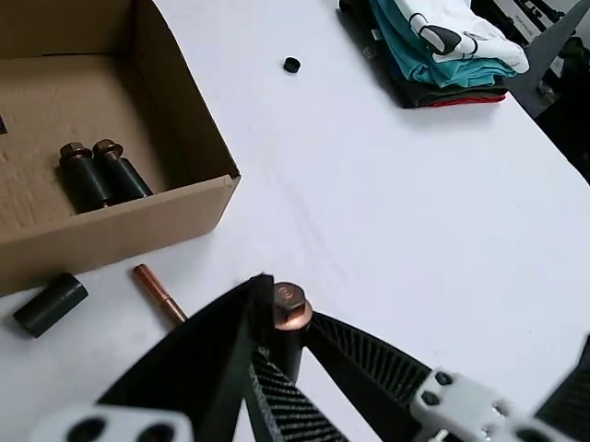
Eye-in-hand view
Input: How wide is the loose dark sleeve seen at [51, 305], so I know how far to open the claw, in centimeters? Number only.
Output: 1.7
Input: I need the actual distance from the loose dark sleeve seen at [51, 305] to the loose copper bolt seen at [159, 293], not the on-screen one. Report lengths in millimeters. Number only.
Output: 57
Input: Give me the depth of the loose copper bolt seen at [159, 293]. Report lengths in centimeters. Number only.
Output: 25.5
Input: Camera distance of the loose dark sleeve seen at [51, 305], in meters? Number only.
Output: 0.226
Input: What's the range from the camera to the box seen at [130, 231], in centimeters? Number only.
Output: 23.6
